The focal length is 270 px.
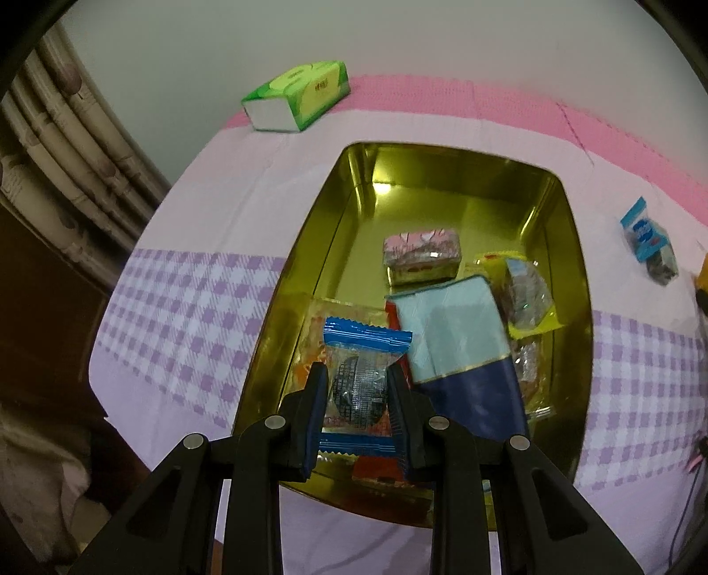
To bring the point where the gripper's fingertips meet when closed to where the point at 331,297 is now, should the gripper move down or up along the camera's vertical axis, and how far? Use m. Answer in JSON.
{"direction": "up", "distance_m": 0.035}

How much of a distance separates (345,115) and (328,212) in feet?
0.723

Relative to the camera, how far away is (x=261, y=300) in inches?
7.85

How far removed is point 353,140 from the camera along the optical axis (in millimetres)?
274

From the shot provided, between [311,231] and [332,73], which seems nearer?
[311,231]

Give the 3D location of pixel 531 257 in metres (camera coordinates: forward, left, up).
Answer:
(0.180, -0.138, 0.033)

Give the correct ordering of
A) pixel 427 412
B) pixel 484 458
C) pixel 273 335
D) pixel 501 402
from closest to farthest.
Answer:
pixel 484 458 < pixel 427 412 < pixel 501 402 < pixel 273 335

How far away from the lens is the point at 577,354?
0.371ft

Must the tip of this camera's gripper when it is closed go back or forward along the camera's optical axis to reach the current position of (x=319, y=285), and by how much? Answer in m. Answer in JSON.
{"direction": "forward", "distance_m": 0.060}

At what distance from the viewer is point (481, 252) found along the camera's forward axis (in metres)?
0.188

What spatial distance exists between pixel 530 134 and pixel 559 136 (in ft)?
0.176

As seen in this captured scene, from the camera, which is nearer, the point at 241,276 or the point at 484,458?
the point at 484,458

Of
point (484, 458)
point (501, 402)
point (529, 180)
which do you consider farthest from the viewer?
point (529, 180)

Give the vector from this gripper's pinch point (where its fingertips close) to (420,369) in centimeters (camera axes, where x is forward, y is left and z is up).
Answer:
(0.4, -3.4, -0.2)

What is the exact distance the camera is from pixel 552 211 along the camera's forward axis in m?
0.167

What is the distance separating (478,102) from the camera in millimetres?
285

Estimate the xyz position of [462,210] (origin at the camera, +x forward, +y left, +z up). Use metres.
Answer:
(0.207, -0.089, 0.073)

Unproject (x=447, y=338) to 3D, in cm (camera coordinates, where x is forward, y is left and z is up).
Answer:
(13.3, -4.7, -2.0)

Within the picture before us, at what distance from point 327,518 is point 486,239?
0.750 feet

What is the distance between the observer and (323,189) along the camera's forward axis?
17.3cm

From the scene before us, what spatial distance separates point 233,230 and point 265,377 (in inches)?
6.45

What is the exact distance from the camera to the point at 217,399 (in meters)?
0.174

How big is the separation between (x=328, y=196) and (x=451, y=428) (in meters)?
0.163

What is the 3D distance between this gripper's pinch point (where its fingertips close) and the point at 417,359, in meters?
0.033

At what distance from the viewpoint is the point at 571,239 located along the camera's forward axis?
13.5 centimetres

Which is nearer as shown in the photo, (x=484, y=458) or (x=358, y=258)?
(x=484, y=458)

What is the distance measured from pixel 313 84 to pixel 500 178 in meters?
0.265
